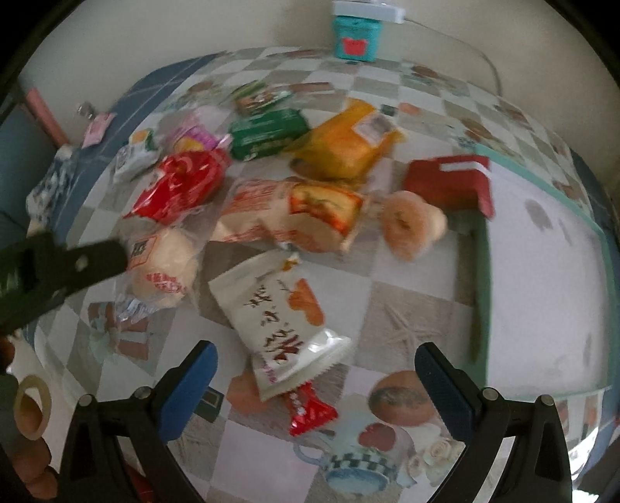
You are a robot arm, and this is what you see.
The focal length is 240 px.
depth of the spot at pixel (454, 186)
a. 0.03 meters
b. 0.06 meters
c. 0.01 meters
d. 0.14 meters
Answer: d.
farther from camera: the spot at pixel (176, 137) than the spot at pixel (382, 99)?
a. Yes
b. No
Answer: b.
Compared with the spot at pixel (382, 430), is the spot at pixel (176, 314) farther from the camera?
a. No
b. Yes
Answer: b.
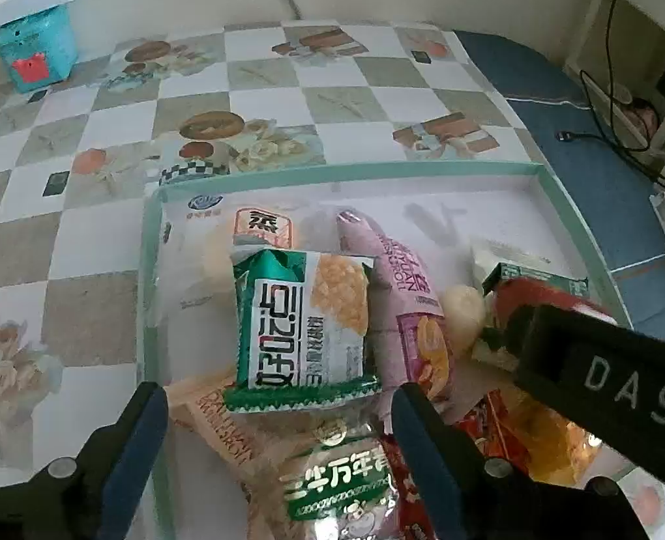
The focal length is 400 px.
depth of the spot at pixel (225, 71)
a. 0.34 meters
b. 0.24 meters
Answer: a.
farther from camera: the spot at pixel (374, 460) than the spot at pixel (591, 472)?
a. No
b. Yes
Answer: a.
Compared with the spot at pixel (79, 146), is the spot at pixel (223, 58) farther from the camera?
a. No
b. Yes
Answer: b.
